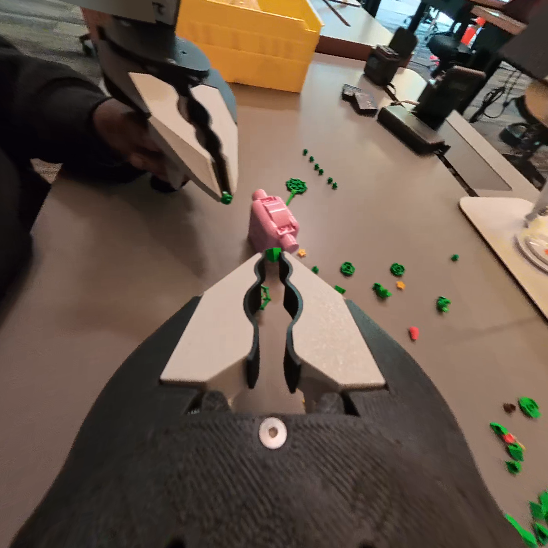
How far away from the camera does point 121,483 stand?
43 mm

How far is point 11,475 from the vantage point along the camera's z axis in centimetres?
13.5

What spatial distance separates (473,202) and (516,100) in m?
2.060

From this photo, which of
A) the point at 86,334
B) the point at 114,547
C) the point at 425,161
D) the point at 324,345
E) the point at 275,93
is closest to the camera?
the point at 114,547

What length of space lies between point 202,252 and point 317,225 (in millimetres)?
142

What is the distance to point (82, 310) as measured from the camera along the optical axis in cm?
18.9

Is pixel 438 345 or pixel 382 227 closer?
pixel 438 345

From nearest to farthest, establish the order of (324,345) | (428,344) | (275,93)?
(324,345) < (428,344) < (275,93)

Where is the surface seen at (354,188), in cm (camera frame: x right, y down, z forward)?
(11.8, -12.6, 33.8)

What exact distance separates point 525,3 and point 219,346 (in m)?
2.547

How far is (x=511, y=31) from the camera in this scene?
1.313m

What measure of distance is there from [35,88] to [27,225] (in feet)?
0.437

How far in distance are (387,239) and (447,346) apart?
13.6 centimetres

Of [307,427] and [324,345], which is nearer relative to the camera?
[307,427]

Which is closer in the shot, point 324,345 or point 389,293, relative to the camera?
point 324,345

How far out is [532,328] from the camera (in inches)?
10.19

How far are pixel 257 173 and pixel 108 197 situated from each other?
0.181 meters

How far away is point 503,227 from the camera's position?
343mm

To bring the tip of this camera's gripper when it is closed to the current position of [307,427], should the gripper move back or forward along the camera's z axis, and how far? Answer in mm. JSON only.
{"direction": "back", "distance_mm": 102}

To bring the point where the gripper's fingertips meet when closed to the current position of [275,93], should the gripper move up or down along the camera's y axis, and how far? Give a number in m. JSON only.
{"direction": "up", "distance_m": 0.340}

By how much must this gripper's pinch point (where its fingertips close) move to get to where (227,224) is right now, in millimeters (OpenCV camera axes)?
(-53, -42, 110)

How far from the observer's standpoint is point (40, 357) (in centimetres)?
16.7

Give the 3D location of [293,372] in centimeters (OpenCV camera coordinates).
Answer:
(0.6, 3.2, 7.5)

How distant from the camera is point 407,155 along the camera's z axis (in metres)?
0.413

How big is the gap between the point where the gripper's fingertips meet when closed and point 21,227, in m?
0.231

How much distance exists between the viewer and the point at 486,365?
0.225m

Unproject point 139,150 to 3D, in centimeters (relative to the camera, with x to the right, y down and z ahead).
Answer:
(-12.4, -11.4, 21.3)
